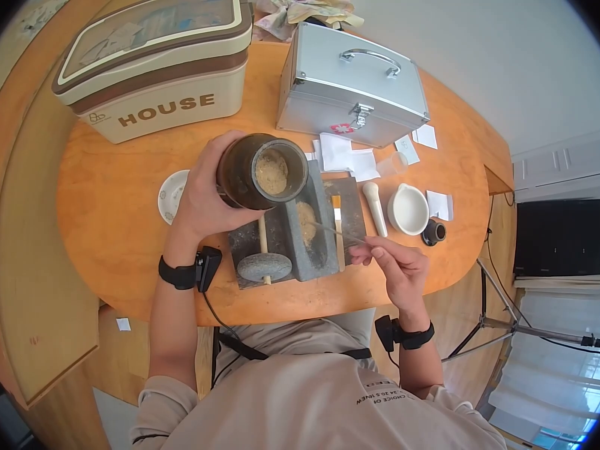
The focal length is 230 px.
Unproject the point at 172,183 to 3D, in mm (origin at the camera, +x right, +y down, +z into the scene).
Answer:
(-210, -70, 336)

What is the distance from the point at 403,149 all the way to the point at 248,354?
55.1 cm

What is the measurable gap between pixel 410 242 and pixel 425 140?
27.2 cm

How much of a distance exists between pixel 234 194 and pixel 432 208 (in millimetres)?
449

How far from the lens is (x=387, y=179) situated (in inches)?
18.21

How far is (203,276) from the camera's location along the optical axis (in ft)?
1.05

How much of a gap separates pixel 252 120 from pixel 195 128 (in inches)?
4.28

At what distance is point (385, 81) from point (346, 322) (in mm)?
526

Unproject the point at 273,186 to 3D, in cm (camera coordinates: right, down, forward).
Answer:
(-2.5, -3.6, 21.6)

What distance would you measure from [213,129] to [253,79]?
0.14 m

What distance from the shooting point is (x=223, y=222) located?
263mm

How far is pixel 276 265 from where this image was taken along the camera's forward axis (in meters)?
0.29

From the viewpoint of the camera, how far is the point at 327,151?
40.8cm

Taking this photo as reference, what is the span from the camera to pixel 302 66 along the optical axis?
259 millimetres

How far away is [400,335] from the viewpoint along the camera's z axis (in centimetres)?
32.3

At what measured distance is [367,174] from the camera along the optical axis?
1.421ft

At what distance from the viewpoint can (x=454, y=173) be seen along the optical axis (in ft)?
1.73

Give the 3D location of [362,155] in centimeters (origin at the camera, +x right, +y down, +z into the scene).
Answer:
(12.6, -14.0, 43.8)

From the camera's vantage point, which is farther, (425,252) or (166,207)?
(425,252)
